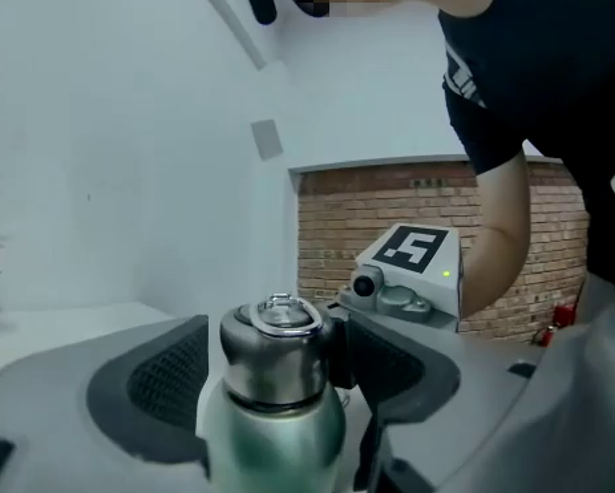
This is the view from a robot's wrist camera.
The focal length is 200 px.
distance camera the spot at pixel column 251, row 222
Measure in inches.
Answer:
about 41 in
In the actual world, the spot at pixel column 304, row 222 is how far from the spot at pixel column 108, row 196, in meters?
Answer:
about 1.03 m
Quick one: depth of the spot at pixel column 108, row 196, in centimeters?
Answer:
about 34 cm
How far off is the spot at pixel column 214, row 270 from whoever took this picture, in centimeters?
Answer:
about 75 cm
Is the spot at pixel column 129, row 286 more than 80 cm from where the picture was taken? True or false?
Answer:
false
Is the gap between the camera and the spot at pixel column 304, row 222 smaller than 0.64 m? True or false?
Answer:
false
